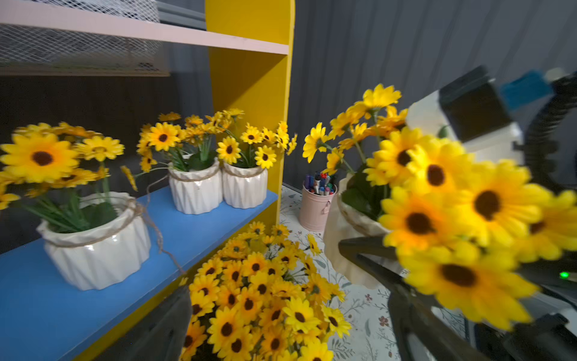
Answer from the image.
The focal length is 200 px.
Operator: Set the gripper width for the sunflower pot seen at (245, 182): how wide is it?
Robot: ~9 centimetres
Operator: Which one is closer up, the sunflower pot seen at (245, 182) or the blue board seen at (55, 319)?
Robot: the blue board
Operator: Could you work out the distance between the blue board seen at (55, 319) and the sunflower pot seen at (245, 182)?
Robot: ~27 centimetres
